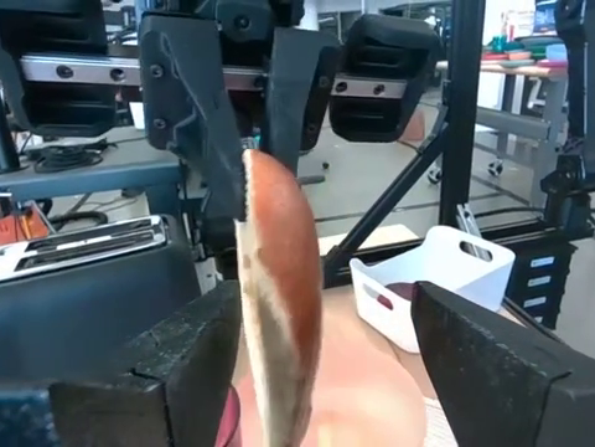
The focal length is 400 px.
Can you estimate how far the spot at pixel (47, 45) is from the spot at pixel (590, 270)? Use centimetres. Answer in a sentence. Measured point to point, the spot at pixel (590, 270) and the spot at pixel (47, 45) are 259.7 centimeters apart.
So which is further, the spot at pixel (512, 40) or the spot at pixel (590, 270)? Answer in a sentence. From the camera's viewpoint, the farther of the spot at pixel (512, 40) and the spot at pixel (590, 270) is the spot at pixel (512, 40).
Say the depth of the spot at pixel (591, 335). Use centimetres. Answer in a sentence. The spot at pixel (591, 335) lies at roughly 168.1 centimeters from the camera.
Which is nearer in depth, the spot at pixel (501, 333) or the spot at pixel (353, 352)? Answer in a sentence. Between the spot at pixel (353, 352) and the spot at pixel (501, 333), the nearer to the camera turns out to be the spot at pixel (501, 333).
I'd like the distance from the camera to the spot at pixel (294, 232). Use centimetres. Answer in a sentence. The distance between the lens and the spot at pixel (294, 232) is 11.0 centimeters.
